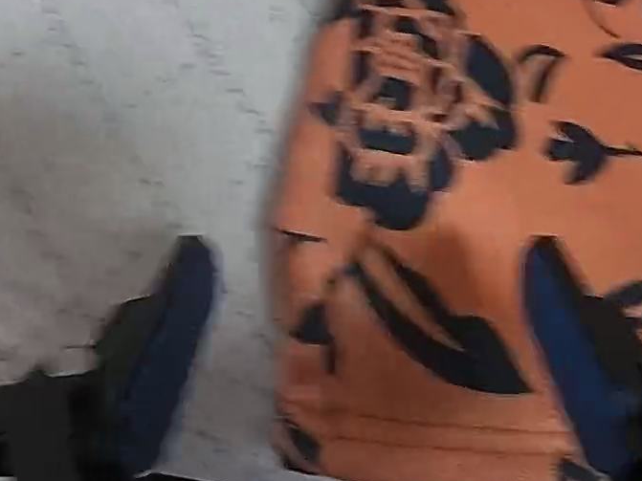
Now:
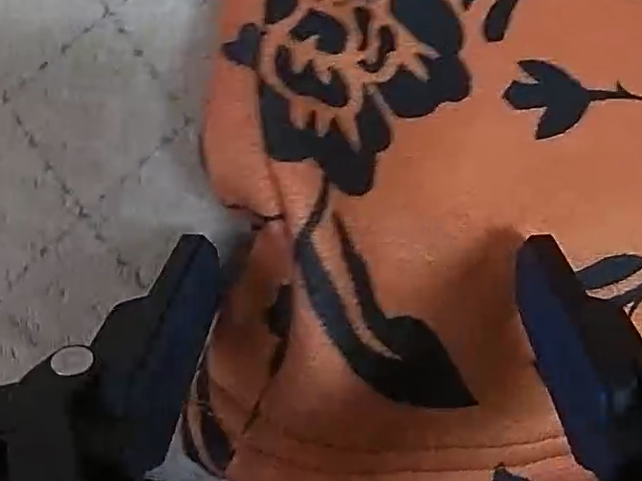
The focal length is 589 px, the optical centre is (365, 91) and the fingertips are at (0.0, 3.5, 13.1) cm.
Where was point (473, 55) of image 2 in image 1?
[521, 112]
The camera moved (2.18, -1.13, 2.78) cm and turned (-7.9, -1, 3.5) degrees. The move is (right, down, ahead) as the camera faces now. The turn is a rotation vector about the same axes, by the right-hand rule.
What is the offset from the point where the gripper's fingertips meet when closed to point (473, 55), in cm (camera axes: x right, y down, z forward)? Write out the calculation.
Same point in image 1: (521, 112)
Lens distortion: too large to triangulate
Estimated depth ≈ 13.6 cm
Right of the camera = (x - centre x) × depth / focal length = (473 - 365) × 13.6 / 589 = 2.5 cm
Down from the camera = (y - centre y) × depth / focal length = (55 - 91) × 13.6 / 589 = -0.8 cm
Offset = (right, down, depth) - fingertips = (2.5, -0.8, 13.6) - (0.0, 3.5, 13.1) = (2.5, -4.3, 0.5) cm
Would closing now pinch that exact spot? no
